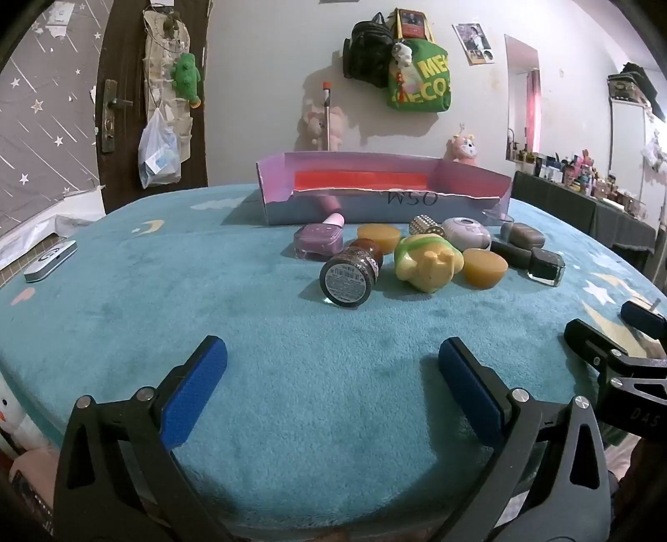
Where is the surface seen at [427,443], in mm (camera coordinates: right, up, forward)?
(35, -64, 72)

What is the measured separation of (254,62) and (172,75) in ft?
1.56

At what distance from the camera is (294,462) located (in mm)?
67

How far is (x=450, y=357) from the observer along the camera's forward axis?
0.311ft

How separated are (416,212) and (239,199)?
282 mm

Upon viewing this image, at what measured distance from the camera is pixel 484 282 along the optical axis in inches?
6.29

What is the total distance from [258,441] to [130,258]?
23.4 centimetres

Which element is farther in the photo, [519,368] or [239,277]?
[239,277]

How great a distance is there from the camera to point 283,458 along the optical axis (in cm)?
6.8

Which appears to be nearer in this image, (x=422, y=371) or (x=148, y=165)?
(x=422, y=371)

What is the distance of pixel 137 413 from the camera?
5.1 cm

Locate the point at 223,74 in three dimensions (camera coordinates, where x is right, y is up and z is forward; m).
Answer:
(-0.584, 1.041, 1.024)

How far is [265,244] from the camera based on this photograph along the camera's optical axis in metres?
0.23

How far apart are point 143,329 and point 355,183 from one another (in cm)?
41.5

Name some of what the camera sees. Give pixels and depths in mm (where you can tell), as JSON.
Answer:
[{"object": "shallow pink cardboard box", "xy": [384, 190]}, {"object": "green tote bag", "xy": [421, 77], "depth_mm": 894}, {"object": "round jar", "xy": [348, 277], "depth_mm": 142}, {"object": "purple nail polish bottle", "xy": [320, 240], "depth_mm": 196}]

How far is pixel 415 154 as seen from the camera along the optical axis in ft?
4.05

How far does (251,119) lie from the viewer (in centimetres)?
116.1

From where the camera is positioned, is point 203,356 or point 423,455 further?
point 203,356
